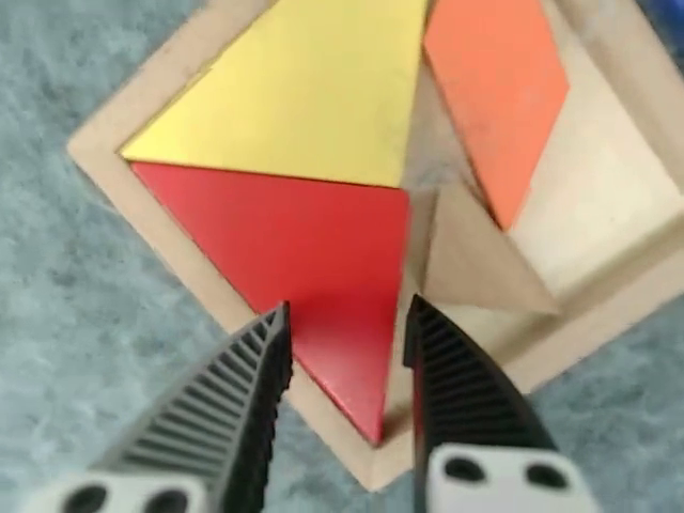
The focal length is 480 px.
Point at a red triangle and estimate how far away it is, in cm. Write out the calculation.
Pixel: (311, 258)
Edge pixels: (251, 306), (386, 188)
Size in the image = √((386 − 251)² + (306 − 188)²) = 179 px
Physical size ≈ 4.4 cm
Distance = focal length × physical size / size in the image = 480 × 4.4 / 179 = 11.8 cm
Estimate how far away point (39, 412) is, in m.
0.140
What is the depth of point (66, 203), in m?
0.124
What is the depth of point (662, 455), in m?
0.127
